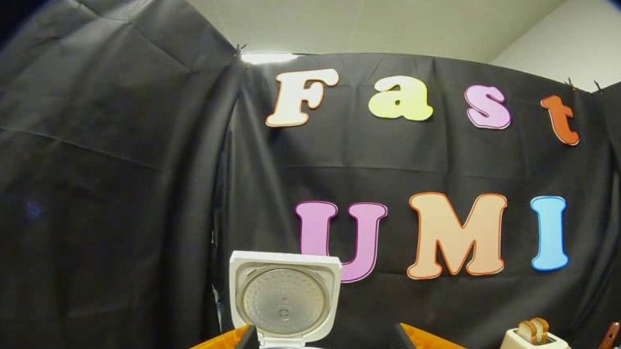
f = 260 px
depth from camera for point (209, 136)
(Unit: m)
0.874 m
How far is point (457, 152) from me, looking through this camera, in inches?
29.5 in
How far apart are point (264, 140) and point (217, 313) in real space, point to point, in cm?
74.2 cm
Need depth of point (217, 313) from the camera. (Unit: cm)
74.5 cm
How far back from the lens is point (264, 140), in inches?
38.6 in
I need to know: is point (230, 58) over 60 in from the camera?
No
